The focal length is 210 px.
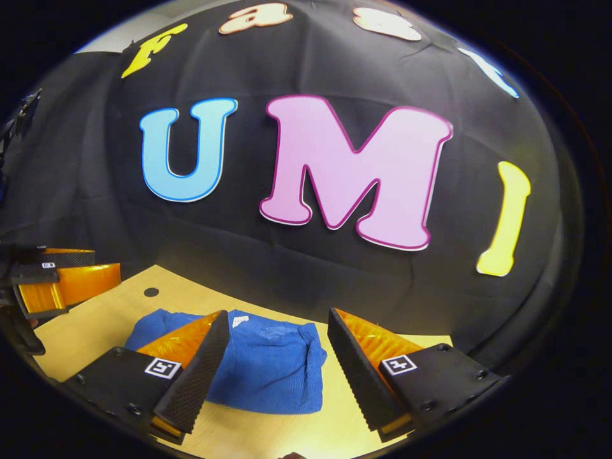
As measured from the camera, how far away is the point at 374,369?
0.07 meters

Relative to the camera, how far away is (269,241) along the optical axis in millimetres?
469

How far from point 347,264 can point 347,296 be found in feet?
0.35

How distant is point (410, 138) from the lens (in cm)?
31.5

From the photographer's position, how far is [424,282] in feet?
1.35

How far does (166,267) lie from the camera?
640mm

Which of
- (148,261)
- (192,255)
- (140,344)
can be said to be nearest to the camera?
(140,344)

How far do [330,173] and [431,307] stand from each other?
0.46m

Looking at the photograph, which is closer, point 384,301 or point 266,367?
point 266,367

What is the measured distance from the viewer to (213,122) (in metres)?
0.37

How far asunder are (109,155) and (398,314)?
3.691 feet

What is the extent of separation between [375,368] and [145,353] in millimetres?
116

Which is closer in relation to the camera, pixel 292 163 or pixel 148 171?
pixel 292 163

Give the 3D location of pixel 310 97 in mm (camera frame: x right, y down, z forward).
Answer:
(22, -294, 325)

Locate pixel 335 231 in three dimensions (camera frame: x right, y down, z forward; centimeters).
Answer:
(6.0, 0.4, 41.9)

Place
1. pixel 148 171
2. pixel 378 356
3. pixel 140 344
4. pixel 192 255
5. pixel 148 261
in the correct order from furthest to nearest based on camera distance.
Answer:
1. pixel 148 261
2. pixel 192 255
3. pixel 148 171
4. pixel 140 344
5. pixel 378 356

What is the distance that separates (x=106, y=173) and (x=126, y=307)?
22.61 inches

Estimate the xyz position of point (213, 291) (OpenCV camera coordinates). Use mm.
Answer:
(-301, 238, 604)

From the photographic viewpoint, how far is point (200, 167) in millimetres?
423

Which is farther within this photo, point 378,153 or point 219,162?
point 219,162

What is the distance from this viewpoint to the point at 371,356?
82 mm

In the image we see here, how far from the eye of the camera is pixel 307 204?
412 mm

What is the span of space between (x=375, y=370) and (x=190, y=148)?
0.55 meters
